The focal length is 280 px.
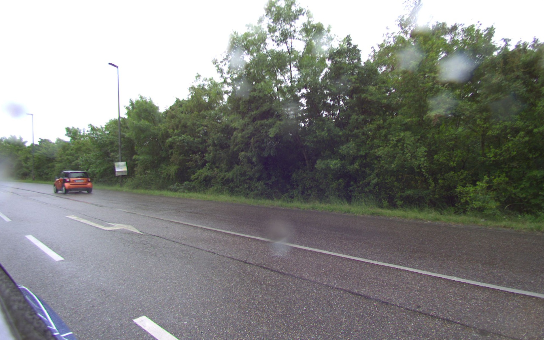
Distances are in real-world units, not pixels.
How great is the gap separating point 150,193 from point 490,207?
1764 centimetres

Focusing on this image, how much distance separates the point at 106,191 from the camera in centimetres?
2252

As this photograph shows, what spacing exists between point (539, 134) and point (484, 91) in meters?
2.57

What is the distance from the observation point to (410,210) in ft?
31.7

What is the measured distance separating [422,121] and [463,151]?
9.99 ft

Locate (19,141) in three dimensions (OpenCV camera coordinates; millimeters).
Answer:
(-49657, -5263, 56473)

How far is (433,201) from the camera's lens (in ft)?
30.7

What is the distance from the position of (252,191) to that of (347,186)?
551 centimetres

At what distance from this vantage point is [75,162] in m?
32.3

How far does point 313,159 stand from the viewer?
1399 centimetres

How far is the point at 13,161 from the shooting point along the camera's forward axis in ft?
186

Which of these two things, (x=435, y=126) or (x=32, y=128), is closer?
(x=435, y=126)

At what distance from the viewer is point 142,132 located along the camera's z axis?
20678mm

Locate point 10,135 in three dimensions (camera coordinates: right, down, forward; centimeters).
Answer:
(-5101, -644, 5608)

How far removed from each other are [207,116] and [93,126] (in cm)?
1446

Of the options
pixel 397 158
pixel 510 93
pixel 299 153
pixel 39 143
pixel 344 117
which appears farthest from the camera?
pixel 39 143

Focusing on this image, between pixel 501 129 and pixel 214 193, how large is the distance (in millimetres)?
12563

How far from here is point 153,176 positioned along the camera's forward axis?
67.2 ft

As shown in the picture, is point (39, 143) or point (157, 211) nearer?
point (157, 211)

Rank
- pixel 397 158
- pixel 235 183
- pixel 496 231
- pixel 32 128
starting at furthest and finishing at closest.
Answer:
pixel 32 128 > pixel 235 183 > pixel 397 158 > pixel 496 231

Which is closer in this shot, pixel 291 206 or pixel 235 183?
pixel 291 206

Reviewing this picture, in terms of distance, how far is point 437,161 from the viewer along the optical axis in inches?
402

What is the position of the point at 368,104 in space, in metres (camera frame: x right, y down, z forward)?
(4.37, -2.73, 12.28)
